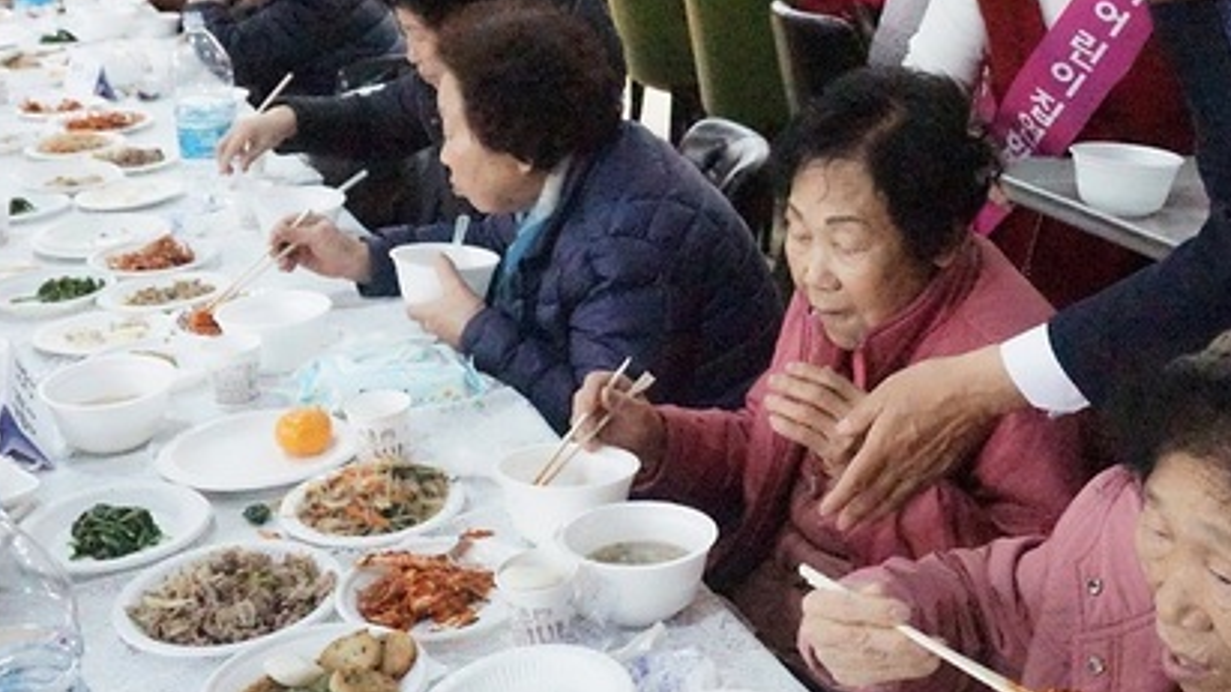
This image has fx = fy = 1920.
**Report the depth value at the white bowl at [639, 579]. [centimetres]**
Roughly 148.1 centimetres from the viewpoint.

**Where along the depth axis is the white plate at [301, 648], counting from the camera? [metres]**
Roughly 1.457 metres from the viewpoint.

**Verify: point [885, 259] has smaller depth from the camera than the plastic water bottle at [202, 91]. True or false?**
true

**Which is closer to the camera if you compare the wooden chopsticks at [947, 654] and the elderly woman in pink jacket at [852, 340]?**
The wooden chopsticks is nearer.

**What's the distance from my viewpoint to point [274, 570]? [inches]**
Looks like 62.3 inches.

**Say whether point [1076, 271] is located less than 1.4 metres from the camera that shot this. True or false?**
false

